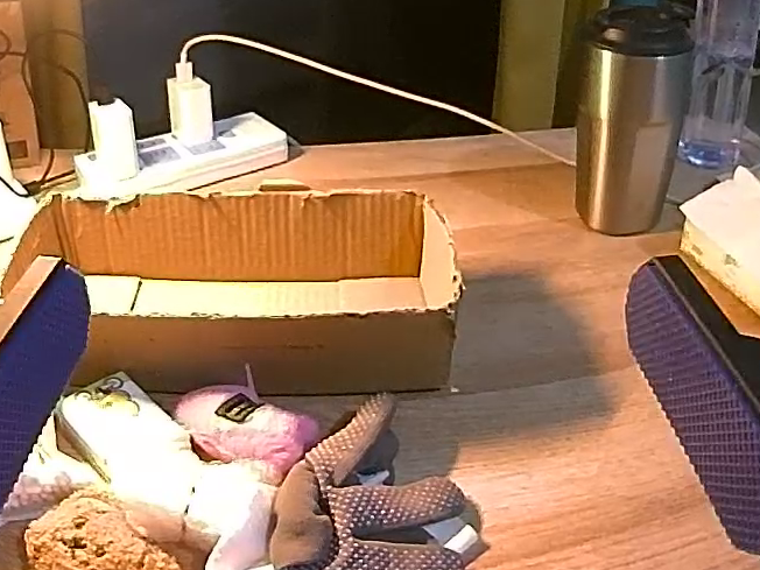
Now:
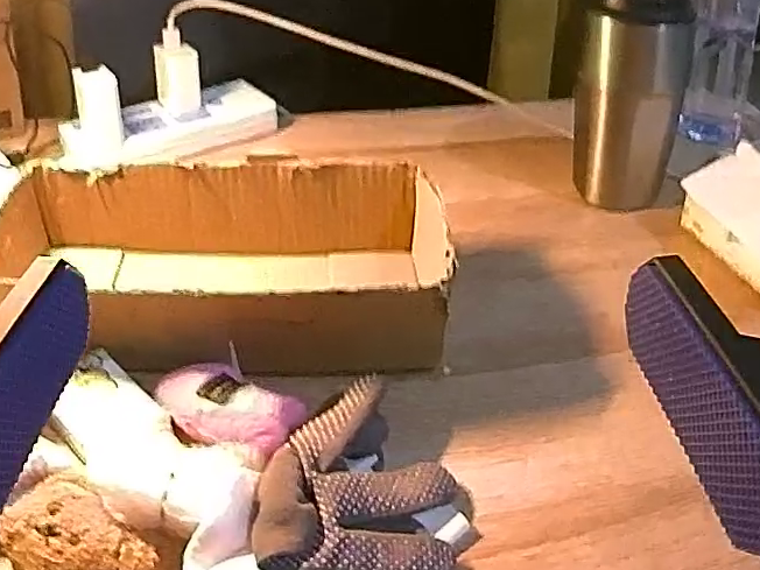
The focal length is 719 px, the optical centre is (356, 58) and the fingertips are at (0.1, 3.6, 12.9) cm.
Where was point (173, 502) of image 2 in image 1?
[194, 516]
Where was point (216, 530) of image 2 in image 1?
[235, 542]
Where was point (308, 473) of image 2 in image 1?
[323, 487]
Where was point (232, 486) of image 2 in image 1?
[250, 500]
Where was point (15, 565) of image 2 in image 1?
out of view
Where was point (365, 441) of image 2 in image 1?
[377, 457]
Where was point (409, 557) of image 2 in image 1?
[420, 566]
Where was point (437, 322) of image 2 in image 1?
[445, 343]
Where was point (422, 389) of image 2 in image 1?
[430, 408]
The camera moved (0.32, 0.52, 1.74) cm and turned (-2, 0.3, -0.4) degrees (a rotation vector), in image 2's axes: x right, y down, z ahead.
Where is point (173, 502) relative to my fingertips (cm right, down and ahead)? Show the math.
Same point in image 1: (194, 516)
Lens distortion: too large to triangulate
Estimated depth ≈ 25.3 cm
Right of the camera ≈ -7.7 cm
Down from the camera ≈ 18.7 cm
Offset = (right, down, depth) - fingertips = (-7.7, 18.7, 25.3) - (0.1, 3.6, 12.9) = (-7.8, 15.1, 12.4) cm
Between the fingers? no
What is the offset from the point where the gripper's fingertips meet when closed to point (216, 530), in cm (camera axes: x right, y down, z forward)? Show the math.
Same point in image 1: (235, 542)
Lens distortion: too large to triangulate
Estimated depth ≈ 24.4 cm
Right of the camera ≈ -5.7 cm
Down from the camera ≈ 19.3 cm
Offset = (right, down, depth) - fingertips = (-5.7, 19.3, 24.4) - (0.1, 3.6, 12.9) = (-5.8, 15.7, 11.5) cm
Between the fingers? no
